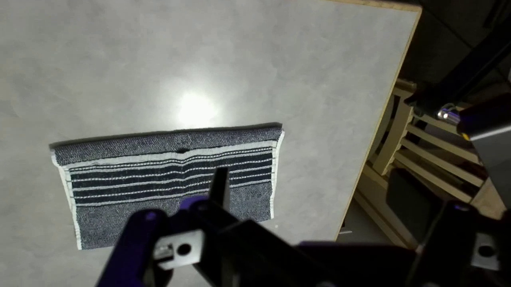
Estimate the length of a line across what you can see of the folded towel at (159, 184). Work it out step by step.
Physical size: about 40.9 cm
Opposite edges: (66, 196), (276, 170)
Size in pixels = sqrt((276 - 66)^2 + (196 - 170)^2) = 212 px
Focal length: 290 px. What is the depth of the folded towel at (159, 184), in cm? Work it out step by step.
Depth = focal length * physical size / size in pixels = 290 * 40.9 / 212 = 55.9 cm
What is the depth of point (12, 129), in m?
0.474
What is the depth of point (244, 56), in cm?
51.3
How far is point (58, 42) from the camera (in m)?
0.423
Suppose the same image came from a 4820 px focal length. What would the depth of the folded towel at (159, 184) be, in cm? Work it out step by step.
Depth = focal length * physical size / size in pixels = 4820 * 40.9 / 212 = 929.9 cm
